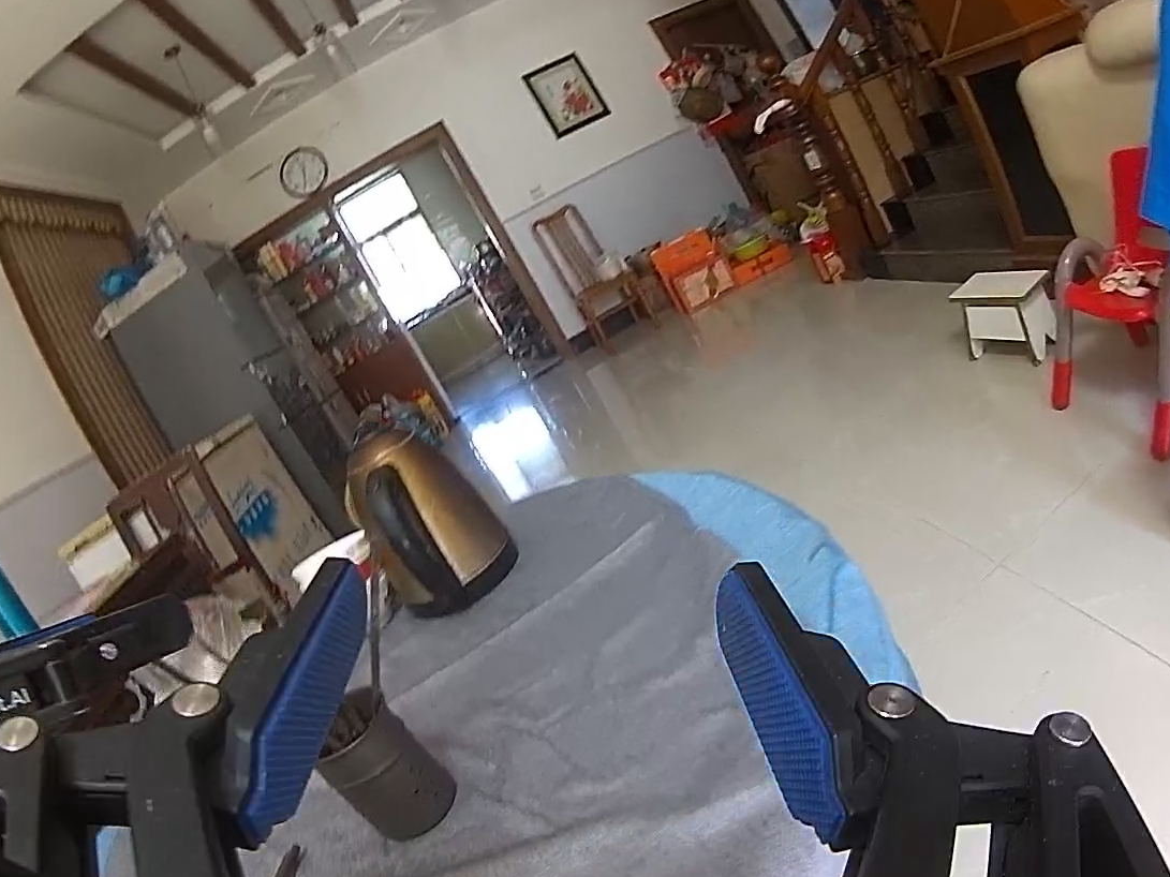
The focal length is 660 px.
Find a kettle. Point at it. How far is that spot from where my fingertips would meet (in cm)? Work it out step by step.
Where the fingertips would meet: pixel (539, 576), depth ≈ 12.9 cm
Kettle: pixel (444, 549), depth ≈ 72.7 cm
Forward = object depth - fingertip depth = 72.7 - 12.9 = 59.8 cm
Right of the fingertips ≈ -10.2 cm
Down from the fingertips ≈ 13.8 cm
Straight-line distance = √(forward² + right² + down²) = √(59.8² + (-10.2)² + 13.8²) = 62.2 cm
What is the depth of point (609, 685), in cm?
48.5
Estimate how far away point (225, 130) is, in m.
4.035
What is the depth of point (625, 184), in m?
4.825
